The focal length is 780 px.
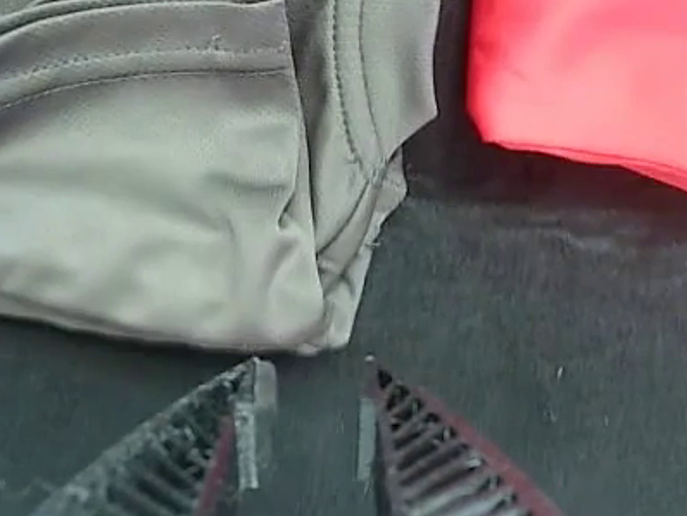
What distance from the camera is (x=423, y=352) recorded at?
0.238 metres

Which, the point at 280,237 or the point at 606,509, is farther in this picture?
the point at 606,509

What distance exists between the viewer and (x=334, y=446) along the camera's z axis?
0.239 m

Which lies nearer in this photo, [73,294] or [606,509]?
[73,294]

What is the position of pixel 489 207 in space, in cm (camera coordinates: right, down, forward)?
(4.3, -1.5, 23.6)

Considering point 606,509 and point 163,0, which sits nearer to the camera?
point 163,0

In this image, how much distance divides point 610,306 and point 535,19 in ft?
0.301

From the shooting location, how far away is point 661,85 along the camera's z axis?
20.6 centimetres

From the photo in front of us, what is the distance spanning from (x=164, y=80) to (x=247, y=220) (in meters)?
0.042

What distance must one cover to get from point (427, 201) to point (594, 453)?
95mm

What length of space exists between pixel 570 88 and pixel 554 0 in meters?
0.022

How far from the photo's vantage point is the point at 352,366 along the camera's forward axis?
9.31 inches

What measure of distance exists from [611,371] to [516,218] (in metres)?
0.056

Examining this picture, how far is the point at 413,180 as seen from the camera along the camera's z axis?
0.233 m

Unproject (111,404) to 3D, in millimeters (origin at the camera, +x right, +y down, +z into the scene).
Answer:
(-69, 44, 230)

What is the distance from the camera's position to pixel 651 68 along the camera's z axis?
205 mm

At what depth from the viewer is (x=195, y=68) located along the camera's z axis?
202 millimetres

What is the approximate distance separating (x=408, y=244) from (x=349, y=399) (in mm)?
50

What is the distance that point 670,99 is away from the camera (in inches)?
8.14

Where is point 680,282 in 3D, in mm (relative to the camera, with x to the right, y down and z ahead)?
(102, 7, 245)

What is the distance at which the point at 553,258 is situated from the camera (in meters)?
0.240
